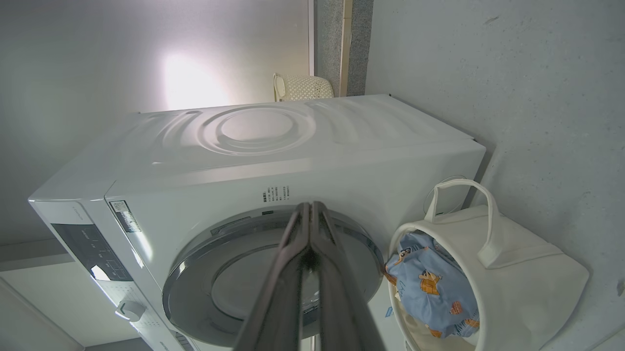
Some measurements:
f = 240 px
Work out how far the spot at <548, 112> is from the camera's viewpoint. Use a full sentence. The depth of the spot at <548, 112> is 39.1 centimetres.
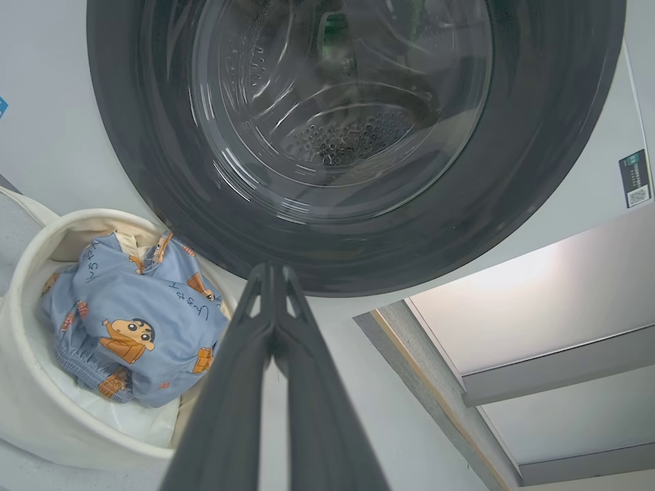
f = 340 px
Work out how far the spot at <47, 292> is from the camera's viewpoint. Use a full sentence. The depth of the spot at <47, 292> is 34.2 centimetres.
